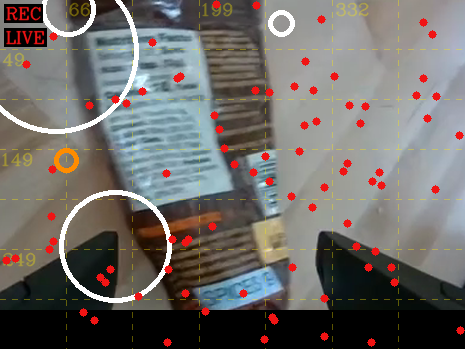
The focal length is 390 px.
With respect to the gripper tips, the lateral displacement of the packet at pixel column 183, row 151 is 11 mm left.
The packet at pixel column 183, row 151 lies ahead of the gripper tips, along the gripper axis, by 34 mm.
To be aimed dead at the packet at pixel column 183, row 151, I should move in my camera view up.
